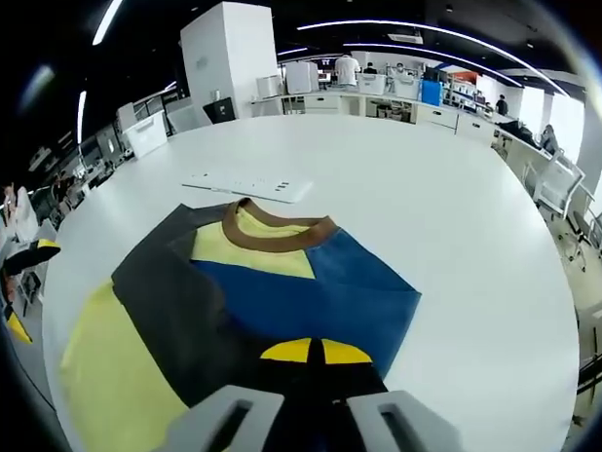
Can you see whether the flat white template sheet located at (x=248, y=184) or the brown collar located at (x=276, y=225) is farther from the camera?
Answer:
The flat white template sheet
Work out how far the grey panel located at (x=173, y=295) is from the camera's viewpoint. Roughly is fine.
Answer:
6in
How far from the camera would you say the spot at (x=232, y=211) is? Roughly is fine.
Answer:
10in
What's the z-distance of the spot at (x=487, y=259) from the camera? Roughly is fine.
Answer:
6in
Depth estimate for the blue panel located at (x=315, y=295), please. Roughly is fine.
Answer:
6in
